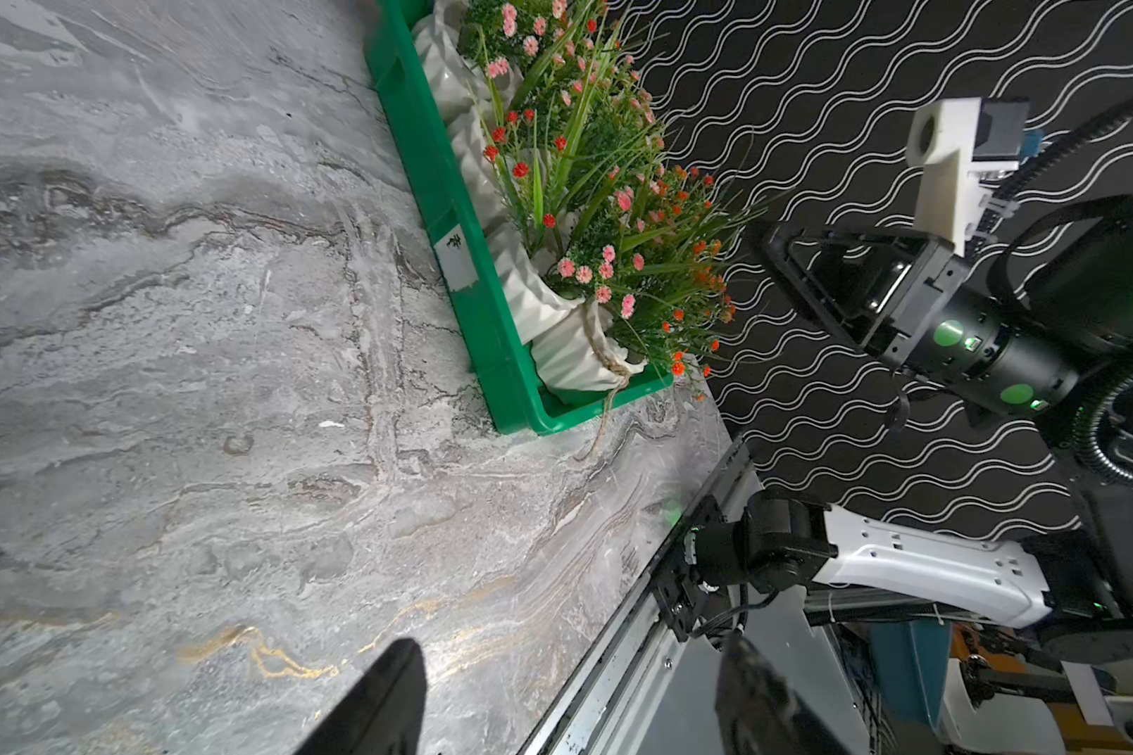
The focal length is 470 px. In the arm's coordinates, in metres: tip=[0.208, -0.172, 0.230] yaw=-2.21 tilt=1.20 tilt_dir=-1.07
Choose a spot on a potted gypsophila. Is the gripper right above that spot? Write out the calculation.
Potted gypsophila: pixel (567, 354)
Going straight down, the gripper lands at: (234, 688)
Error right in the image ≈ 0.150 m
Error up in the image ≈ 0.229 m
Image right, in the arm's axes = (cos(yaw), sin(yaw)) = (cos(-2.21), sin(-2.21)) = (-0.597, -0.803)
Image up, in the arm's axes = (-sin(yaw), cos(yaw)) = (0.803, -0.597)
Move = error right × image right + error up × image up = 0.150 × (-0.597, -0.803) + 0.229 × (0.803, -0.597) = (0.094, -0.257) m
Goal = tip + move = (0.208, -0.172) + (0.094, -0.257) = (0.302, -0.429) m
Length of the move = √(0.094² + (-0.257)²) = 0.274 m
Lined up (within 0.02 m)? 0.274 ≥ 0.02, so no
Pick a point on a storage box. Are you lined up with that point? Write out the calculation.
Storage box: pixel (422, 146)
Going straight down, the gripper lands at: (234, 688)
Error right in the image ≈ 0.005 m
Error up in the image ≈ 0.361 m
Image right, in the arm's axes = (cos(yaw), sin(yaw)) = (cos(-2.21), sin(-2.21)) = (-0.597, -0.803)
Image up, in the arm's axes = (-sin(yaw), cos(yaw)) = (0.803, -0.597)
Move = error right × image right + error up × image up = 0.005 × (-0.597, -0.803) + 0.361 × (0.803, -0.597) = (0.287, -0.220) m
Goal = tip + move = (0.208, -0.172) + (0.287, -0.220) = (0.495, -0.392) m
Length of the move = √(0.287² + (-0.220)²) = 0.362 m
Lined up (within 0.02 m)? 0.362 ≥ 0.02, so no
